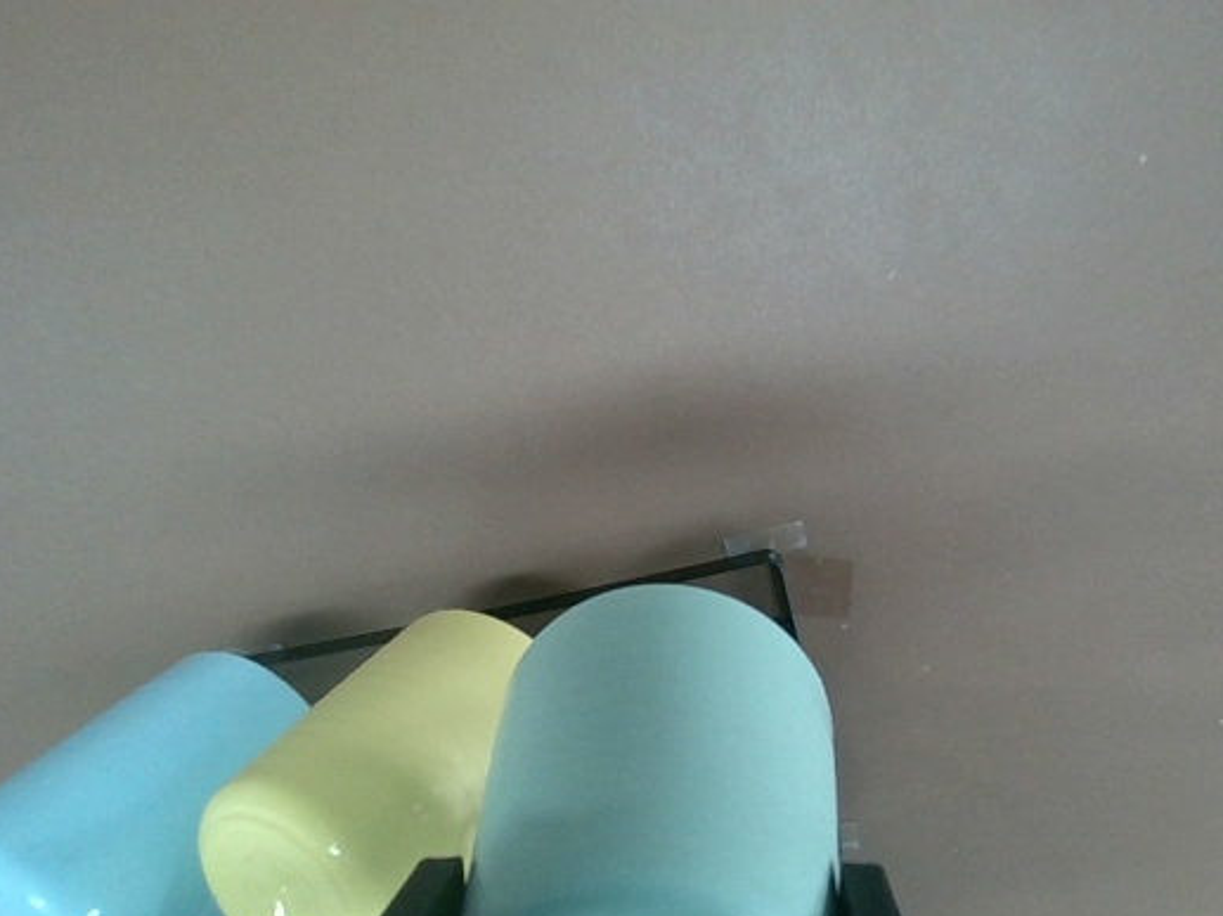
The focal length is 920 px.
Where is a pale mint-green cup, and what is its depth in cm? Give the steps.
Pixel: (646, 782)
Edges: (476, 860), (836, 860)
Size in the image = 836 − 476 = 360 px
Physical size ≈ 5.8 cm
Distance = focal length × physical size / size in the image = 920 × 5.8 / 360 = 14.8 cm
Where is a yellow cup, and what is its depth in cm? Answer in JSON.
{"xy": [353, 794], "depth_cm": 20.1}
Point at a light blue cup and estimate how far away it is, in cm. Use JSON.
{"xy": [93, 834], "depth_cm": 21.3}
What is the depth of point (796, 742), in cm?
17.1
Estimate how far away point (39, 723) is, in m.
0.374
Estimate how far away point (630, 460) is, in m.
0.336
